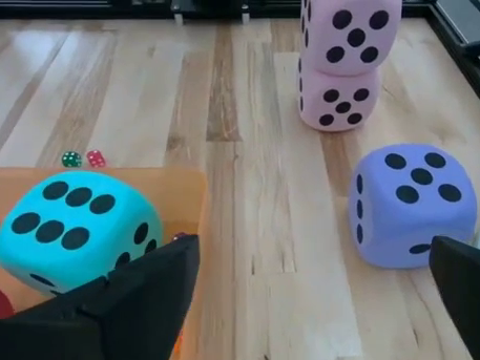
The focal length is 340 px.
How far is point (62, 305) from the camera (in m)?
0.061
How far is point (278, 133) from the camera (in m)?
0.402
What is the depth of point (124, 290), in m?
0.068
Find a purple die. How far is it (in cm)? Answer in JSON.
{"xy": [412, 205], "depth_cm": 24.7}
